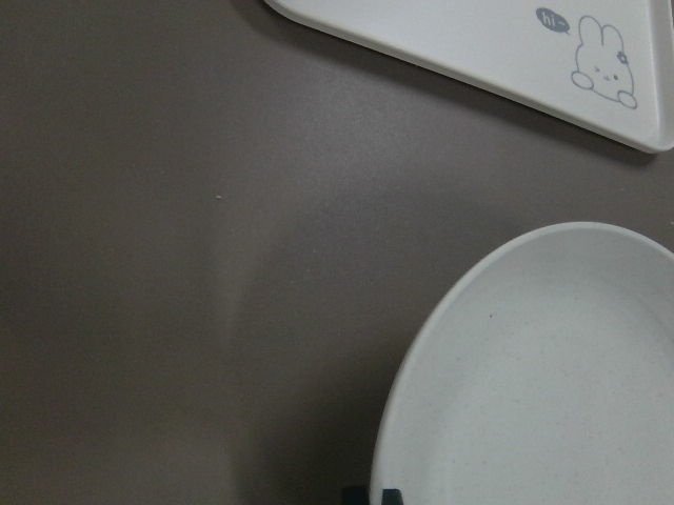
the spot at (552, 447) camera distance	20.7 cm
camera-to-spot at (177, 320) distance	19.4 cm
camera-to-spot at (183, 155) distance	21.0 cm
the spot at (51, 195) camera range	18.7 cm
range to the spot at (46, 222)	18.5 cm
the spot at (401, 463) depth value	17.7 cm
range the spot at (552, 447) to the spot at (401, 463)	7.4 cm
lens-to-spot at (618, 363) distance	21.9 cm
